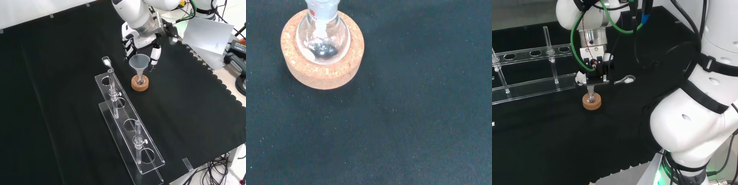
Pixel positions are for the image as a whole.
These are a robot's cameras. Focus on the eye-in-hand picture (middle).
Tell me whether point (360,6) is closer to the camera than point (412,178).
no
Camera distance of the cork stand seen at (326,71)? Tell me briefly.
Looks like 215 mm.
Find the distance between point (419,116) and the camera. Tell me briefly.
248 mm.
How far does the camera sit from point (261,28)? Answer in a sentence.
I'd estimate 247 mm.
camera to point (344,72) distance pls
Tell me briefly.
Somewhere near 218 mm.
Say whether point (353,100) is located less than 300 mm from the camera that shot this.
yes
Estimate depth: point (313,31). Tell me briefly.
200 mm.
